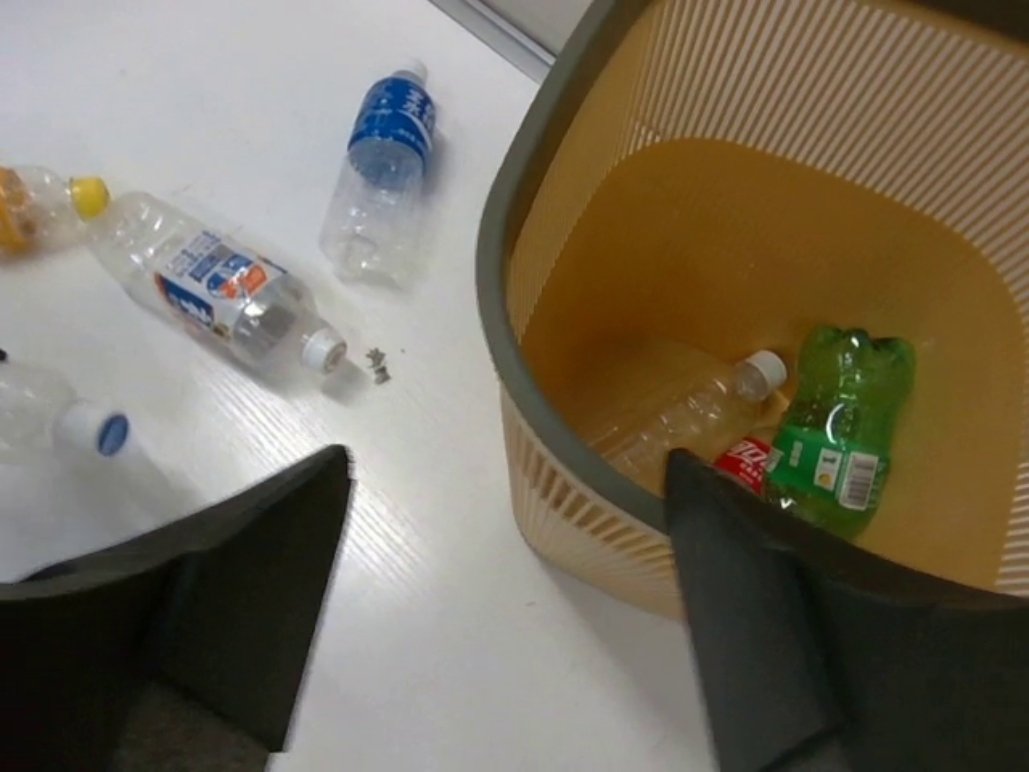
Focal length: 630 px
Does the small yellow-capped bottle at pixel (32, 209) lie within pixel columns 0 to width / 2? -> Yes
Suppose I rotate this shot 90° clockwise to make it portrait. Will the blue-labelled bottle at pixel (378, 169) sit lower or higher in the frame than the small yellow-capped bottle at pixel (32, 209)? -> Lower
